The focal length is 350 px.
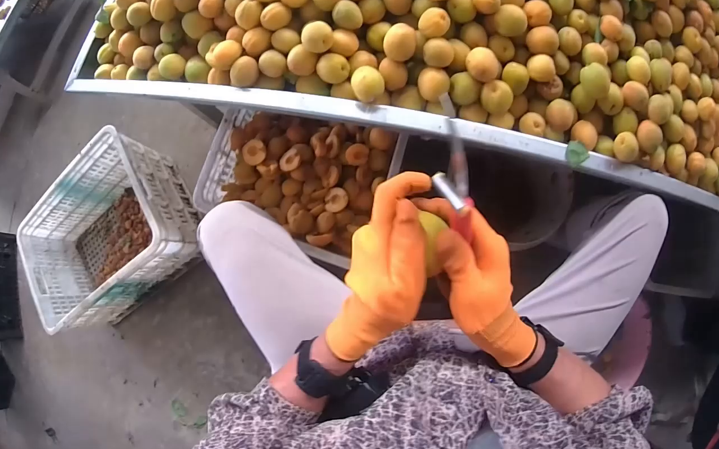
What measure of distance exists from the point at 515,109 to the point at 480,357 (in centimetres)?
31.4

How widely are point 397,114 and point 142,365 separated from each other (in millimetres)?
992

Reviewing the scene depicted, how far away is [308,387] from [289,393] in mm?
25

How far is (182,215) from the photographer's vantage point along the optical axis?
2.547ft

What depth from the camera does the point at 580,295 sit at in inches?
15.86

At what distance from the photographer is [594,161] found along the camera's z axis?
0.39 metres

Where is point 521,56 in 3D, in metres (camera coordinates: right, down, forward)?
(0.234, -0.219, 0.400)

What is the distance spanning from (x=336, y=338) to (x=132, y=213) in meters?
0.86

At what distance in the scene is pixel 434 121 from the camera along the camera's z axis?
0.41m

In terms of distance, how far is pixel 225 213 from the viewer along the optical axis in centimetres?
48.7

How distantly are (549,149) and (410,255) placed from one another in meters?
0.28

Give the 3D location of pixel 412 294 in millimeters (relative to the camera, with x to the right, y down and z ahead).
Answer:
(40, 53, 256)

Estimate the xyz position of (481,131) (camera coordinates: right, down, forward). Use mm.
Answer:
(155, -110, 403)

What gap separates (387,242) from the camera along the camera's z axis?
25.5cm

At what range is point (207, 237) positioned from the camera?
48.3cm

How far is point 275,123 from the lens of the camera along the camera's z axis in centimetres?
68.1

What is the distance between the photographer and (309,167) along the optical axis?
65.1 centimetres

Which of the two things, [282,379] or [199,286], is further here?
[199,286]

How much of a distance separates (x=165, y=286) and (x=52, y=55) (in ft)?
3.53
